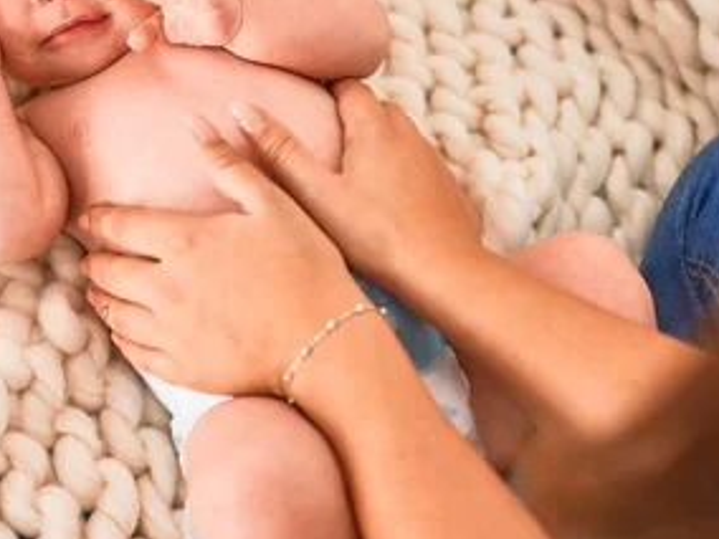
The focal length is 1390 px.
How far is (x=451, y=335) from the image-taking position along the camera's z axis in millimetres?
823

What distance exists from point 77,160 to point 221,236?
137mm

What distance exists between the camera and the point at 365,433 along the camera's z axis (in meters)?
0.72

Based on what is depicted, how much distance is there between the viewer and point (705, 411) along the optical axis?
380 millimetres

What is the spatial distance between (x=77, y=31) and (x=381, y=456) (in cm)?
38

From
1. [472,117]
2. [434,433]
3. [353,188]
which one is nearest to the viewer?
[434,433]

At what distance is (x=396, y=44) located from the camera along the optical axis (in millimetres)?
1041

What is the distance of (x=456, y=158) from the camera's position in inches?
38.7

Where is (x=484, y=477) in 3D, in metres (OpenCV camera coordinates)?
(0.06, 0.11, 0.71)

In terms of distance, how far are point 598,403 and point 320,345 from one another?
0.15 m

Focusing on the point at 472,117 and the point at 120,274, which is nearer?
the point at 120,274

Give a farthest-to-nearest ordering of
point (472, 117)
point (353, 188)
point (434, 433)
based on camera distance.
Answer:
1. point (472, 117)
2. point (353, 188)
3. point (434, 433)

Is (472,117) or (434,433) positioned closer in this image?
(434,433)

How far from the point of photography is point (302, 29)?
0.89 metres

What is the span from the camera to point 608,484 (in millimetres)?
422

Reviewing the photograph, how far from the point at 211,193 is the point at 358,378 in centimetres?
19

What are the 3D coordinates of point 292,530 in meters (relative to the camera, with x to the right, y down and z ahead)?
(-0.03, 0.13, 0.70)

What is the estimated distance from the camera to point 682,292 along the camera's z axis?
100 cm

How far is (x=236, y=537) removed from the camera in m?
0.70

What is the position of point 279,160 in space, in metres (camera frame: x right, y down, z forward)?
(-0.05, -0.07, 0.87)

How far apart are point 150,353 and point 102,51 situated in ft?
0.77

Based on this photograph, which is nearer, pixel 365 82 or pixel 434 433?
pixel 434 433

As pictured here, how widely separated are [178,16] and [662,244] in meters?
0.39
